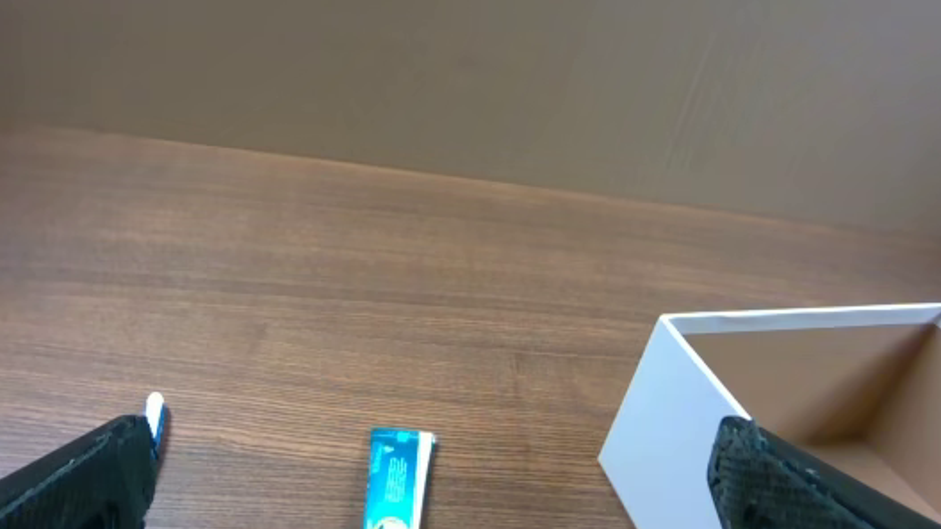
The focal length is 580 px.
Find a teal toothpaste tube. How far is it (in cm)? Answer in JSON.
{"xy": [401, 446], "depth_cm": 29.4}
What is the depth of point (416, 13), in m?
0.535
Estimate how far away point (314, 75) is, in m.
0.566
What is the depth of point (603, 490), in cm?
29.9
